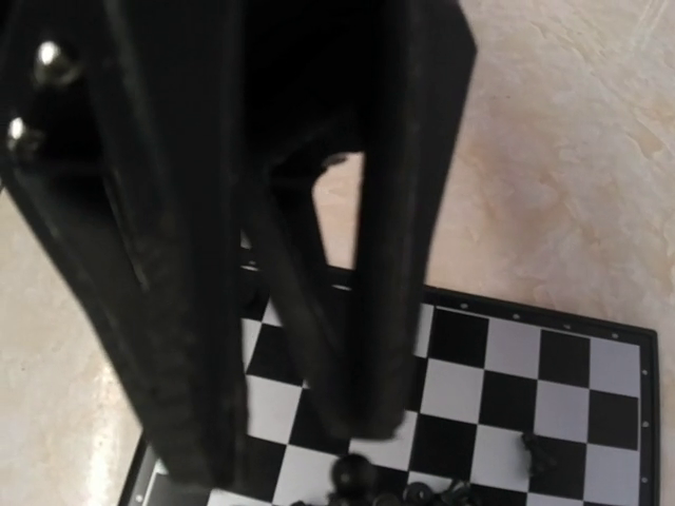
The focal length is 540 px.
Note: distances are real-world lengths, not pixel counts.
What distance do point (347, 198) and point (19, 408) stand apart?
0.250 meters

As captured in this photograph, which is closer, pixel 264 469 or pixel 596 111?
pixel 264 469

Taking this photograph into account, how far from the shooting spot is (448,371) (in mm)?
290

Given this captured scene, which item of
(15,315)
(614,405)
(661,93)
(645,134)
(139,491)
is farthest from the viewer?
(661,93)

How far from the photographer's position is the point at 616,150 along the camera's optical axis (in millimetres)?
395

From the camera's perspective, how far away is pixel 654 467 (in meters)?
0.259

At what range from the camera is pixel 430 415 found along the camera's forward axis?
0.278m

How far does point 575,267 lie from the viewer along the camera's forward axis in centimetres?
34.2

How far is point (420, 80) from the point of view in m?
0.089

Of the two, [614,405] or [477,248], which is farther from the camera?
[477,248]

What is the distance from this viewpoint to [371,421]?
9.3 centimetres

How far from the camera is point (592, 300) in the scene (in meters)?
0.330

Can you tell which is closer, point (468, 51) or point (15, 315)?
point (468, 51)

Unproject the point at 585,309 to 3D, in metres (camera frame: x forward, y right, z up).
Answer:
(0.327, 0.163, -0.036)

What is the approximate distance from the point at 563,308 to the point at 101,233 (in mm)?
307

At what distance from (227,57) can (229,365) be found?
0.038 meters

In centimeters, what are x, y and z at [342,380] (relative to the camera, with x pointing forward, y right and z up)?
(9.9, 0.2, -2.4)

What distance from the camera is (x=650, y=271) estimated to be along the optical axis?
1.118 ft

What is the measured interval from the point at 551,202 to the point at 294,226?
0.300 m

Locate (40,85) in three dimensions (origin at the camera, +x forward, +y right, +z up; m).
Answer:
(0.073, -0.044, 0.025)

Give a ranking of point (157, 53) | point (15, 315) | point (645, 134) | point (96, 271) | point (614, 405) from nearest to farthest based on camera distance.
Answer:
point (157, 53)
point (96, 271)
point (614, 405)
point (15, 315)
point (645, 134)

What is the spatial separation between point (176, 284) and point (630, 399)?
0.300 meters

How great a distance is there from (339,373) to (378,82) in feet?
0.176
